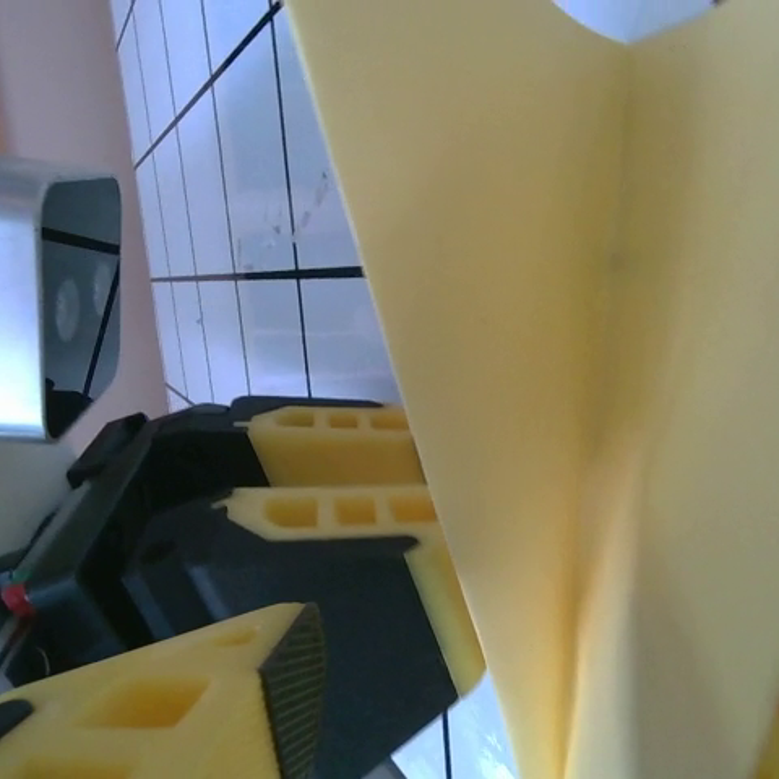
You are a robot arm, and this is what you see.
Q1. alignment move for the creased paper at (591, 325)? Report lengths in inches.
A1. 0.9in right and 1.2in up should do it.

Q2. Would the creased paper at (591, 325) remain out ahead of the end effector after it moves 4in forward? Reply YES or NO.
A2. NO.

